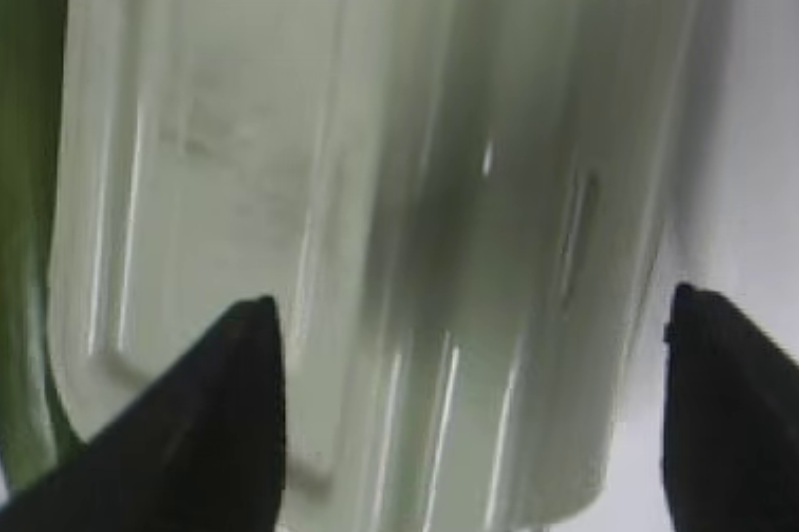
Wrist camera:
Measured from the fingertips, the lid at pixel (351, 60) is 0.046 m away.
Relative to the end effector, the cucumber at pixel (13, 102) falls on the left.
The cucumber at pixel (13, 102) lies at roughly 0.224 m from the camera.
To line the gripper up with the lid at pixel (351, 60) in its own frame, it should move 0.016 m to the left and 0.025 m up.
